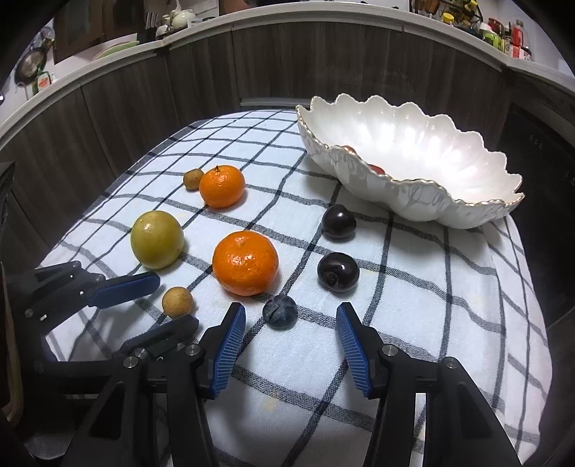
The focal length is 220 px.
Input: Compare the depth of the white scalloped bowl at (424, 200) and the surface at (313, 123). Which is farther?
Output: Comparing the white scalloped bowl at (424, 200) with the surface at (313, 123), the object at greater depth is the surface at (313, 123).
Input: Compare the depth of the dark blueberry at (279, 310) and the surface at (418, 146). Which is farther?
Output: Comparing the dark blueberry at (279, 310) with the surface at (418, 146), the object at greater depth is the surface at (418, 146).
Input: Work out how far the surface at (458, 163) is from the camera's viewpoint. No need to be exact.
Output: The depth of the surface at (458, 163) is 24 cm.
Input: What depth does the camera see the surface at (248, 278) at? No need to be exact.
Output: The z-distance from the camera to the surface at (248, 278) is 13 cm.
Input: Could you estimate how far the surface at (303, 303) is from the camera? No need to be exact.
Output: In this image, the depth of the surface at (303, 303) is roughly 15 cm.
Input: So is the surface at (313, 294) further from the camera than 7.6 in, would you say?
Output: No.
